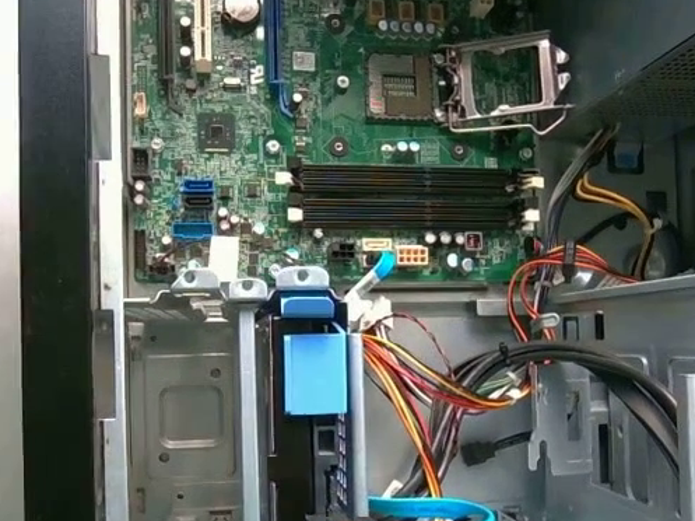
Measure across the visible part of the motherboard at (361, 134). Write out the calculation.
Real size ≈ 24.0 cm
Edge pixels: (132, 134), (532, 134)
Size in pixels = 532 − 132 = 400 px
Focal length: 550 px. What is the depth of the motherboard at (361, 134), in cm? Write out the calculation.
Distance from the camera = focal length × real size / size in pixels = 550 × 24.0 / 400 = 33.0 cm
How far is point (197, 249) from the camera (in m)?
0.312
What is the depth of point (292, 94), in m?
0.312
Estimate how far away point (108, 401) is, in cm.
16.1
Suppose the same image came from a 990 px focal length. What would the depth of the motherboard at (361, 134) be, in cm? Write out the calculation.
Distance from the camera = focal length × real size / size in pixels = 990 × 24.0 / 400 = 59.4 cm
